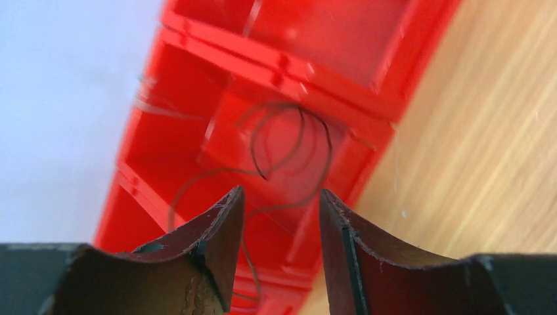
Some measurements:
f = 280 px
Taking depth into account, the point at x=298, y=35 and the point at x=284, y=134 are 0.08 metres apart.
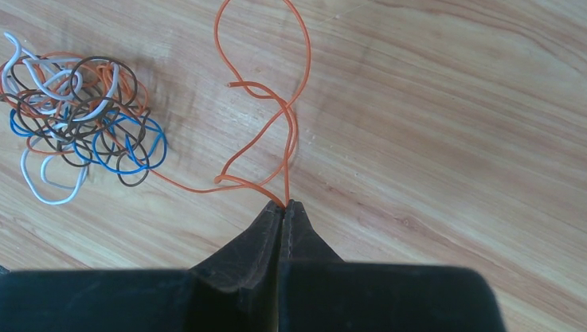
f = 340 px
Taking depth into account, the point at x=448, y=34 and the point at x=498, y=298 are 0.17 metres apart.
